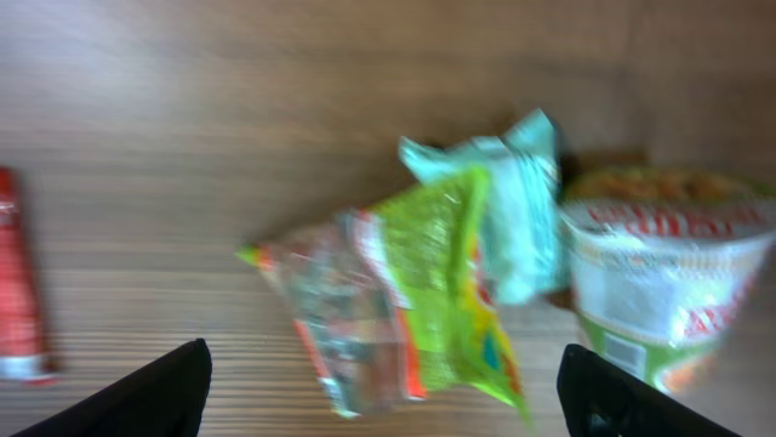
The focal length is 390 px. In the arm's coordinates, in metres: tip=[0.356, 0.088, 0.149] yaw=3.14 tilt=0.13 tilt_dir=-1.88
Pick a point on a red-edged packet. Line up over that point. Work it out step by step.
Red-edged packet: pixel (22, 345)
Spot straight below the gripper: (376, 224)
Gap right in the picture: about -0.235 m
Gap up in the picture: about -0.097 m
Picture right, in the arm's axes = (cos(yaw), sin(yaw)) = (cos(3.14), sin(3.14)) = (-1.000, 0.002)
Picture up, in the arm's axes = (-sin(yaw), cos(yaw)) = (-0.002, -1.000)
Move = gap right * picture right + gap up * picture up = -0.235 * (-1.000, 0.002) + (-0.097) * (-0.002, -1.000) = (0.235, 0.097) m
Goal = tip + move = (0.356, 0.088) + (0.235, 0.097) = (0.591, 0.185) m
Length of the move = sqrt(0.235^2 + 0.097^2) = 0.254 m
Lined up already (within 0.02 m)? 0.254 >= 0.02, so no
